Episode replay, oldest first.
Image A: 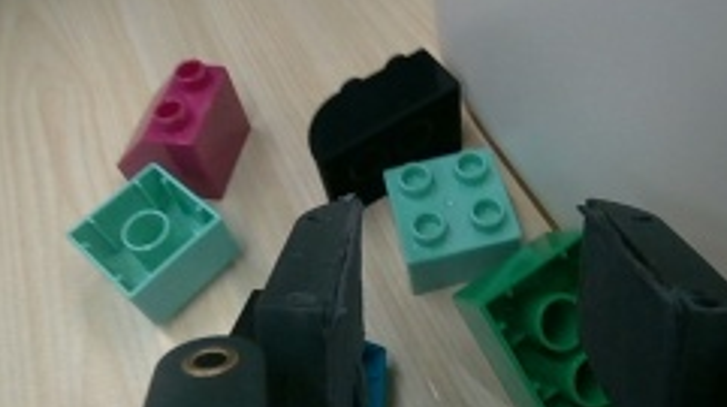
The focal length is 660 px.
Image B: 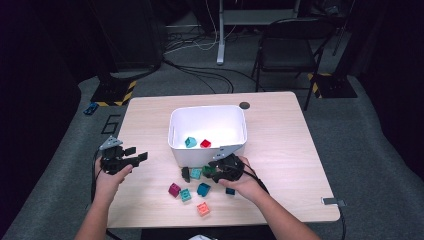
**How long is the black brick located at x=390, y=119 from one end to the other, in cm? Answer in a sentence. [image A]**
It's 4.6 centimetres long.

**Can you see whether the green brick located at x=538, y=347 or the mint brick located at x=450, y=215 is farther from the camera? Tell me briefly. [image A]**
Looks like the mint brick.

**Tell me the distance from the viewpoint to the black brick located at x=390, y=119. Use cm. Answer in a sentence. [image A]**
It's about 18.3 centimetres away.

